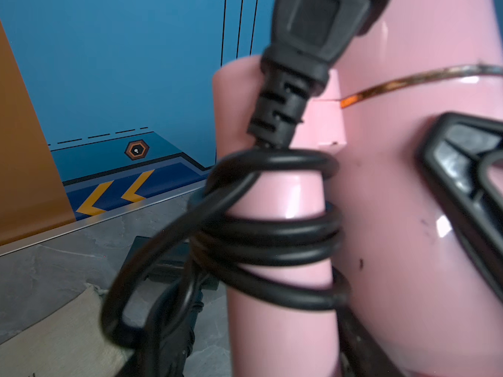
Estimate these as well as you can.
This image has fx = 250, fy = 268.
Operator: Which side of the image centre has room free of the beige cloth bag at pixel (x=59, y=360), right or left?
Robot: Right
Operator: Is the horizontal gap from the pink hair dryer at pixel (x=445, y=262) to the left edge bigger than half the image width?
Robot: Yes
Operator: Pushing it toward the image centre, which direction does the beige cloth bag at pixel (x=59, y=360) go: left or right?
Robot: Right
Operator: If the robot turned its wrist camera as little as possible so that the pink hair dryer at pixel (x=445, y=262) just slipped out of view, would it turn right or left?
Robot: Left
